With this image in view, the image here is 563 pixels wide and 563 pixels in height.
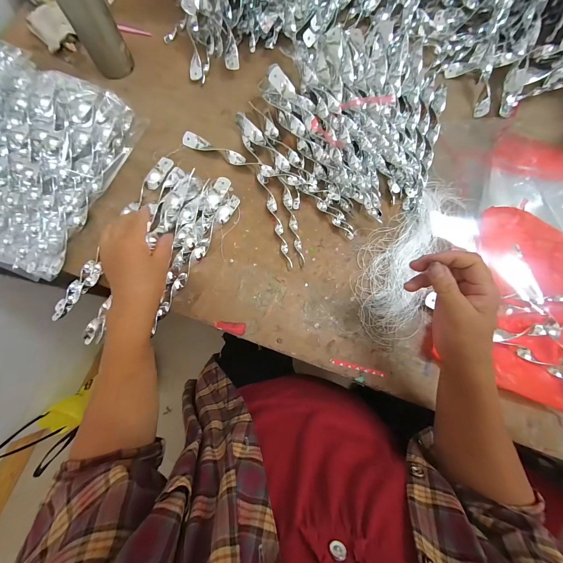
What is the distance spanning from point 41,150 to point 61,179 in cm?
4.8

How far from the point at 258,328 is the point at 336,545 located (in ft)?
0.835

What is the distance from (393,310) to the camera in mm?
410

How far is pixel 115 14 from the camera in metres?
0.523

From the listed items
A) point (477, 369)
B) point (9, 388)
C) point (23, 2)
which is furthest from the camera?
point (9, 388)

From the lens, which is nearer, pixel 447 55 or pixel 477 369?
pixel 477 369

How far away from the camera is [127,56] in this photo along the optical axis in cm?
48.2

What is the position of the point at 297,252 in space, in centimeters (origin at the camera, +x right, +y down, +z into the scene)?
(2.5, -4.7, 42.5)

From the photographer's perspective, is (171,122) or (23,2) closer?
(171,122)

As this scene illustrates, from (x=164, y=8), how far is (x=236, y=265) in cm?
61.9

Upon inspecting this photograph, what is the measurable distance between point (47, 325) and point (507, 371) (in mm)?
1015

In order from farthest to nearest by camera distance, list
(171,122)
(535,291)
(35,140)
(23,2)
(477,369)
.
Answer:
1. (23,2)
2. (171,122)
3. (535,291)
4. (35,140)
5. (477,369)

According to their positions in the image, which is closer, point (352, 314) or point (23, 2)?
point (352, 314)

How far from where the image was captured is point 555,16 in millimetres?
554

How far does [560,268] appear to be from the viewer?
0.422 meters

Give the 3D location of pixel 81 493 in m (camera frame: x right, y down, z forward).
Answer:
(-0.174, 0.185, 0.226)

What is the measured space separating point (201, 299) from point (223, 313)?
1.61 inches

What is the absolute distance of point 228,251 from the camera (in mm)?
424

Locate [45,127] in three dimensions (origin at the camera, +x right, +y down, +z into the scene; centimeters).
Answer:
(-35.8, -23.4, 39.3)

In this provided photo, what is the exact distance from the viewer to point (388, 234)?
44.1 cm

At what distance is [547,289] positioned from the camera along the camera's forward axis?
0.427 meters

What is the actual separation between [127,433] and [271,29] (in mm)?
710

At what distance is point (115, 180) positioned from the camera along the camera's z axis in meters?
0.435
